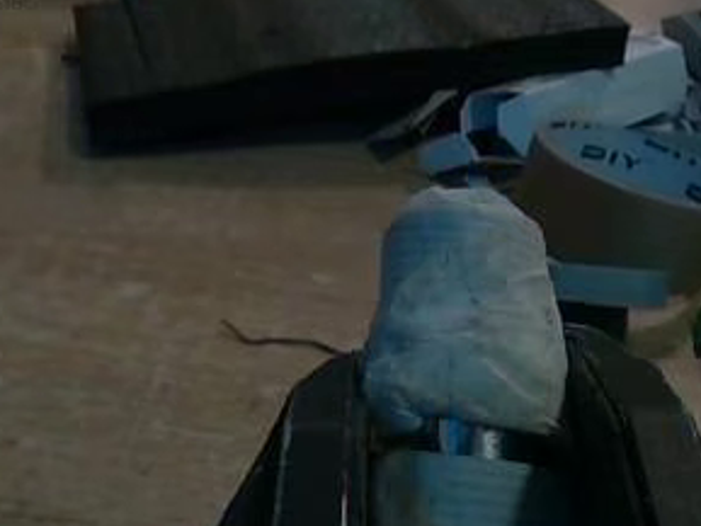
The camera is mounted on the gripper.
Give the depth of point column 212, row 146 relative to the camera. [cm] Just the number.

40.8

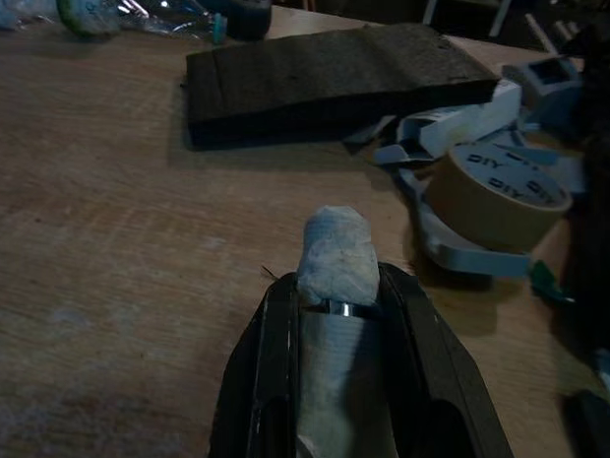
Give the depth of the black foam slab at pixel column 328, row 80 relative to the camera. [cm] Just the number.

29.0

